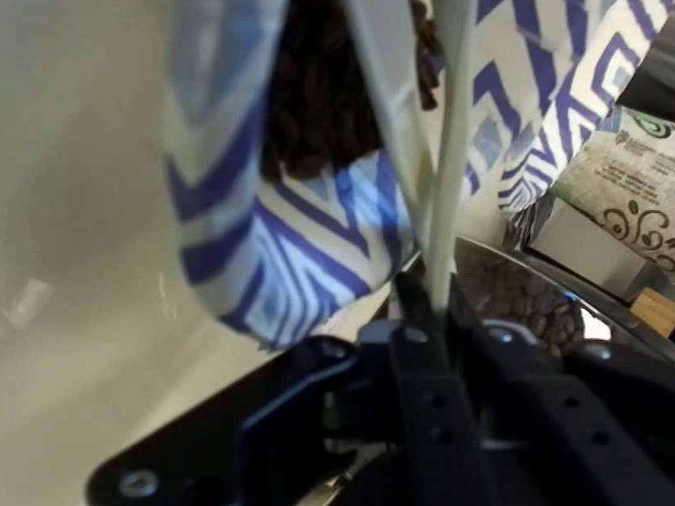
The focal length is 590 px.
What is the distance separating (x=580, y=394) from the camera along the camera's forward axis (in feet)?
0.331

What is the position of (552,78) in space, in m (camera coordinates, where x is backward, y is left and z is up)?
(-0.163, -0.059, 0.048)

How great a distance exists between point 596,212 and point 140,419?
300mm

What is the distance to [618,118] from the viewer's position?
1.164 ft

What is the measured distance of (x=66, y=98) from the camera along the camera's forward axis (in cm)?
8.9

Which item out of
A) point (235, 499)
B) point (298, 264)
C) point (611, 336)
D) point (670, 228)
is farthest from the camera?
point (670, 228)

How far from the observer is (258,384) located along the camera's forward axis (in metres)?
0.108

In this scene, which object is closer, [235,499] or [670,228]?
[235,499]

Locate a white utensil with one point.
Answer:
(456,118)

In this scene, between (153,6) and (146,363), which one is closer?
(153,6)

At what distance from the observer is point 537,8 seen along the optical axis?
0.477 ft

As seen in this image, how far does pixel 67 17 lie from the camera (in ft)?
0.267

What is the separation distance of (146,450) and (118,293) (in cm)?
4.5

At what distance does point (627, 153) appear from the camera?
0.343 meters

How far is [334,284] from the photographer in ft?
0.452

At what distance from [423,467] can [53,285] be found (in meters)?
0.075

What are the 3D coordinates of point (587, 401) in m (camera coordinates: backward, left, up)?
(-0.099, -0.041, -0.025)

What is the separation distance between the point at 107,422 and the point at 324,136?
0.094m
